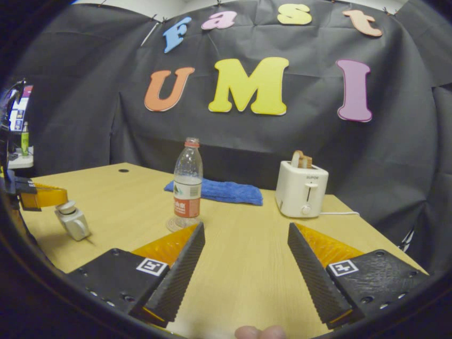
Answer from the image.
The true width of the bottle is 5.7 cm.
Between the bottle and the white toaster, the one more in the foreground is the bottle.
